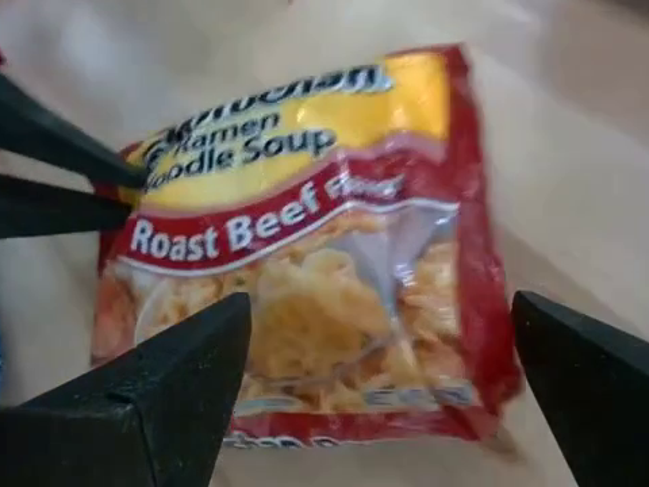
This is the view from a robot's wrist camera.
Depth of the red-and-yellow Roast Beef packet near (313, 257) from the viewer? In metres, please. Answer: about 0.108 m
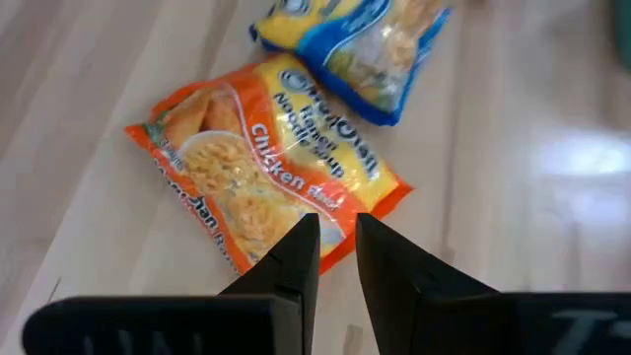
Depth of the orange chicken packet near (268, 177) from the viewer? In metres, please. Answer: about 0.166 m
